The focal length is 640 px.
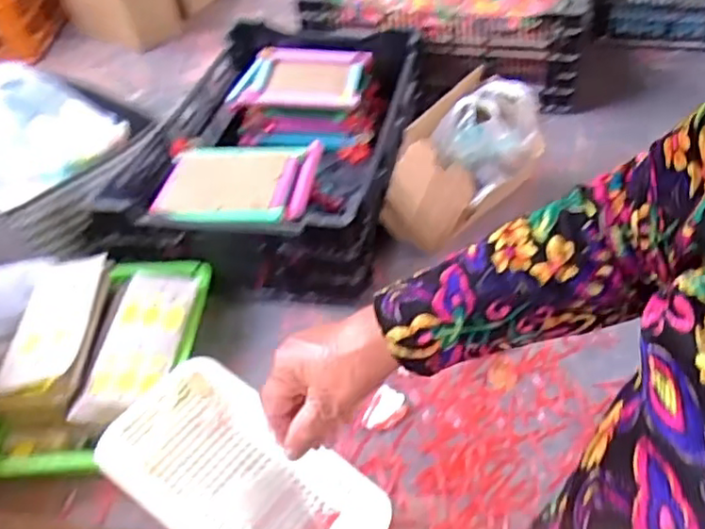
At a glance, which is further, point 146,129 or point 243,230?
point 146,129

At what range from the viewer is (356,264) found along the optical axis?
1.020 meters

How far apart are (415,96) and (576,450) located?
2.750 feet

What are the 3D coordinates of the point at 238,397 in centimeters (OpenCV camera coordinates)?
(-11.3, 13.9, 71.3)

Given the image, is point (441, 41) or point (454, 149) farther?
point (441, 41)

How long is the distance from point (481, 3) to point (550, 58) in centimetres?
25.6

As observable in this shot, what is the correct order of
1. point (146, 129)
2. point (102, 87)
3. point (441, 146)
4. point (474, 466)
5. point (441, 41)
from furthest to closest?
point (102, 87), point (441, 41), point (146, 129), point (441, 146), point (474, 466)

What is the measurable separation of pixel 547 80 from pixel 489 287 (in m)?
1.059

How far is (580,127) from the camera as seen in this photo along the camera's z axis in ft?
4.464

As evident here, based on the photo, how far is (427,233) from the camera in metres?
1.066

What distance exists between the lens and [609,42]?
1.540m

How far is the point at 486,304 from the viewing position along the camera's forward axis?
1.332 ft

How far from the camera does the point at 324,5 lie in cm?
139.2

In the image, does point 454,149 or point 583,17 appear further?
point 583,17

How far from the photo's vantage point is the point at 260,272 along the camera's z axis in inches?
41.66

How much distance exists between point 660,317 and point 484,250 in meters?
0.207

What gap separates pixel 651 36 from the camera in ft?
4.964

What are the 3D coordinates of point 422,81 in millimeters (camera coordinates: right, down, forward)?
(153, -392, 1352)

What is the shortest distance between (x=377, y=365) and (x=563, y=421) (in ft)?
1.760

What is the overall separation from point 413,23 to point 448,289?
3.568 feet

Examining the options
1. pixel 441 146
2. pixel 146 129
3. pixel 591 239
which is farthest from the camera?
pixel 146 129

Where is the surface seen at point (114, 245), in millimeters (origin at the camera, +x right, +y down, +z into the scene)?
(-363, -32, 1093)

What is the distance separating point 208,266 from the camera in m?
1.078
